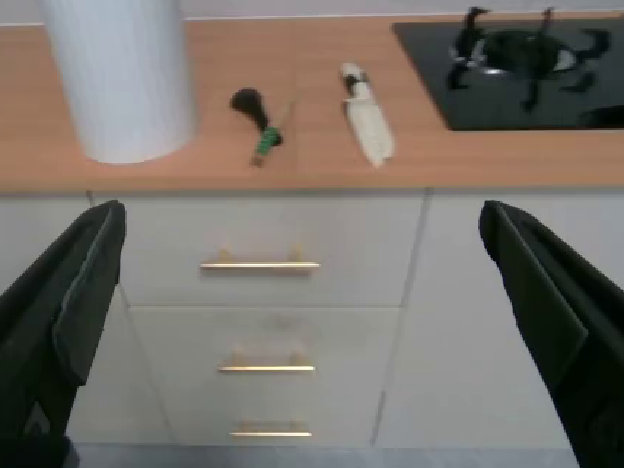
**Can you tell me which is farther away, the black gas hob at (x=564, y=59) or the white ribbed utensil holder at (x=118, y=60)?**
black gas hob

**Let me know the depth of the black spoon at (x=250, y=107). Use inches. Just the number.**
22.7

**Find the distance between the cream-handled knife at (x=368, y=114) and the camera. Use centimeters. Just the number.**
56.7

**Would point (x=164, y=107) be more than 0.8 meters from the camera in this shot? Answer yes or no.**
No.

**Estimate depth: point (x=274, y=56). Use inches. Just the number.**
29.0

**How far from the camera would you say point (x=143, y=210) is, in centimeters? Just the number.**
52.2

